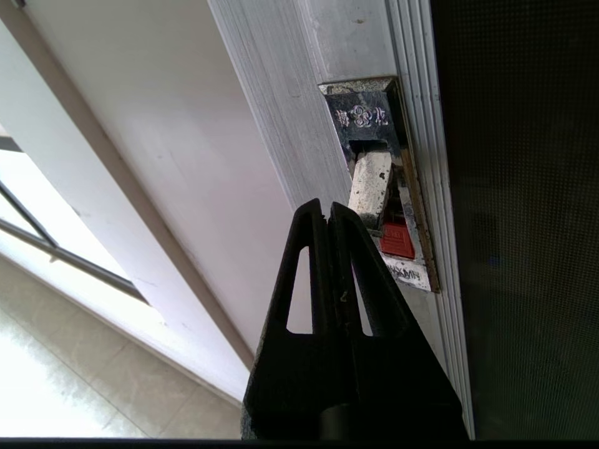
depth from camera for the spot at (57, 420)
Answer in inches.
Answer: 77.1
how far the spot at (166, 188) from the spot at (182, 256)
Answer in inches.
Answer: 9.1
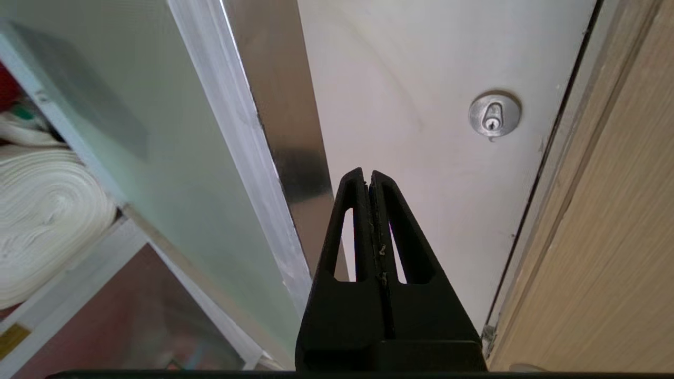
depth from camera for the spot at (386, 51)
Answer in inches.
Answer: 13.1
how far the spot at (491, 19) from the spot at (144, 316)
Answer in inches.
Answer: 33.1
